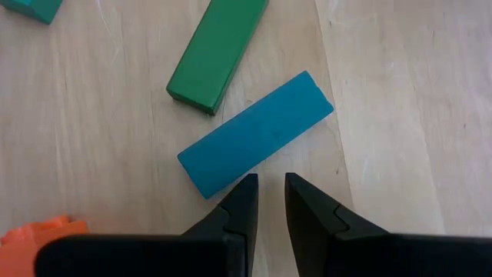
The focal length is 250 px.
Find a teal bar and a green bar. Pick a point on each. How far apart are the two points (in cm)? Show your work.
Teal bar: pixel (256, 132), depth: about 11.3 cm
Green bar: pixel (217, 55), depth: about 11.6 cm
Difference in the image plane: about 4.0 cm
Depth difference = 11.6 - 11.3 = 0.3 cm
Total distance = sqrt(difference in the image plane^2 + depth difference^2) = sqrt(4.0^2 + 0.3^2) = 4.0 cm
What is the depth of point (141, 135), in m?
0.12
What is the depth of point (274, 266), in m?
0.12
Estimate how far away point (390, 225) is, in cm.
12.5
